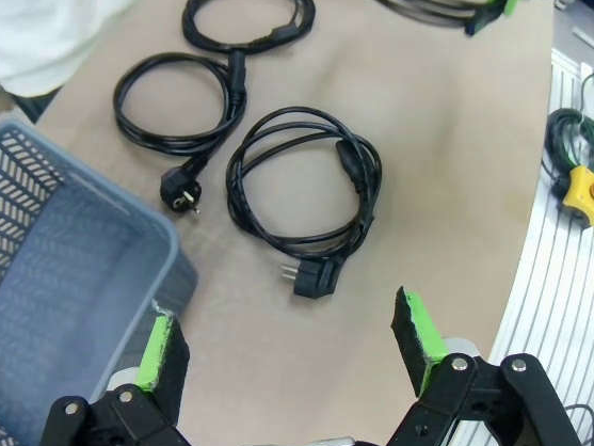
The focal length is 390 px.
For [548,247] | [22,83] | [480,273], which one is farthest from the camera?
[548,247]

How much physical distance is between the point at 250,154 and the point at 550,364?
54.5 cm

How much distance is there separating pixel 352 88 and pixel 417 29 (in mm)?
153

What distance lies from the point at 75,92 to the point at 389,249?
42.6cm

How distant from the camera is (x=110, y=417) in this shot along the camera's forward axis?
0.088 metres

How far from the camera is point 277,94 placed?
1.405 ft

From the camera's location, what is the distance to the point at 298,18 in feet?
1.527

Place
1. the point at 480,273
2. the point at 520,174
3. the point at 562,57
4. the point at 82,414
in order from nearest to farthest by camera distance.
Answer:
the point at 82,414 < the point at 480,273 < the point at 520,174 < the point at 562,57

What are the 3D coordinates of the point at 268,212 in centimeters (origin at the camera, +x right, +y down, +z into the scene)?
(-2.9, -1.0, 38.7)

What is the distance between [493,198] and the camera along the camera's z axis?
0.404m

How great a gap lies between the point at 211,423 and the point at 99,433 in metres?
0.276

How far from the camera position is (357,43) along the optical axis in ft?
1.503

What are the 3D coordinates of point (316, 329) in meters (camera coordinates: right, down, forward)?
(0.018, 0.100, 0.356)

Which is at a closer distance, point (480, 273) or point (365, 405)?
point (365, 405)

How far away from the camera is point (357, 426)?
33.0 cm

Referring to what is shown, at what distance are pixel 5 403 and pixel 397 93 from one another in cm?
58.3

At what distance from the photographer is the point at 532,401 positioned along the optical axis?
76 mm

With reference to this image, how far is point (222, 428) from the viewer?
1.064 feet

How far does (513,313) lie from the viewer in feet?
1.688

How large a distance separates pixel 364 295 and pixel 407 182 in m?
0.130

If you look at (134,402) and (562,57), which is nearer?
(134,402)

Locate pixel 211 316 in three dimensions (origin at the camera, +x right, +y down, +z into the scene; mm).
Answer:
(-81, 89, 355)

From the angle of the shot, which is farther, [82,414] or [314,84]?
[314,84]
